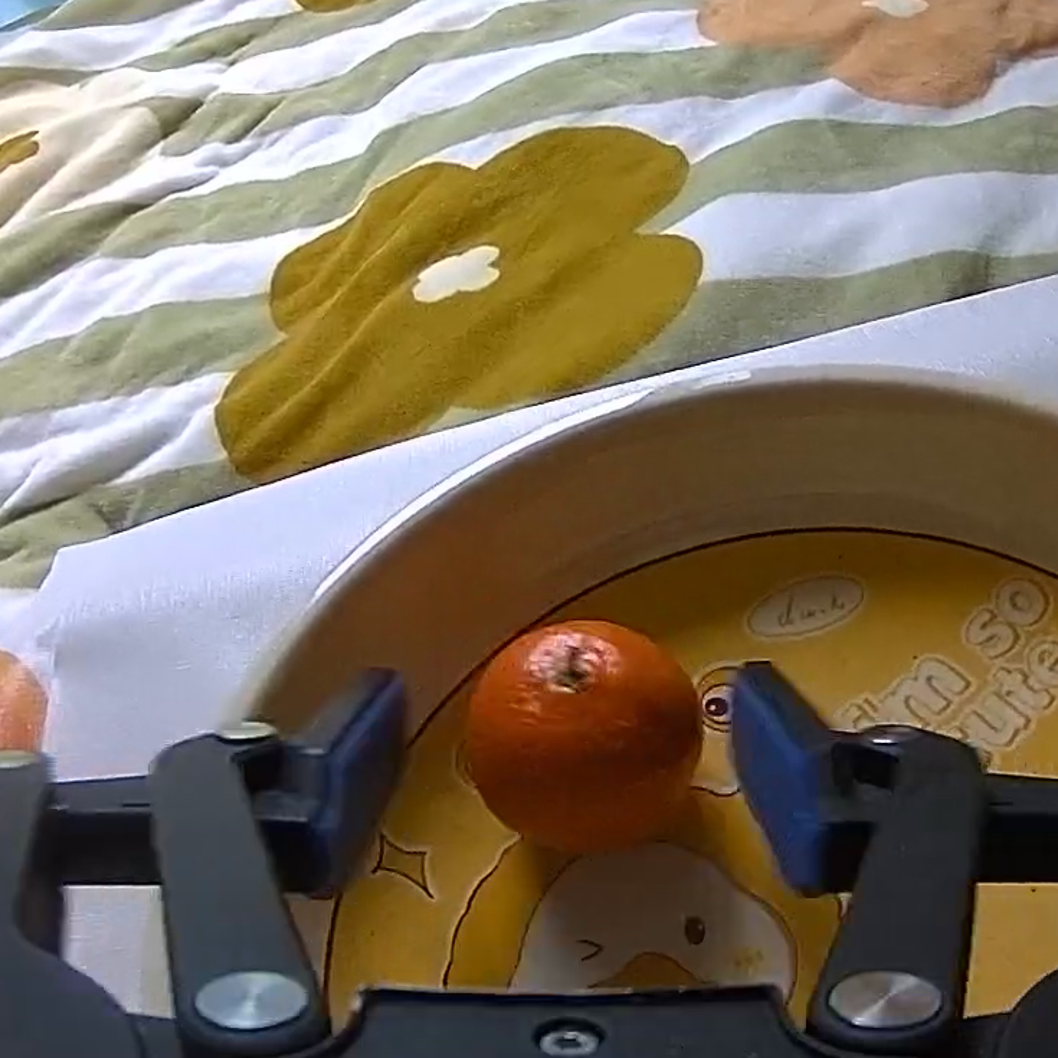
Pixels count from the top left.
Input: How much is the width of the small tangerine? No need to be exact.
Output: 4 cm
Input: The flowered quilt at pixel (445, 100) is how far from the camera? No need to be exact.
Output: 71 cm
Input: How far is the cream plate from me, looking through this camera? No need to be exact.
Output: 19 cm
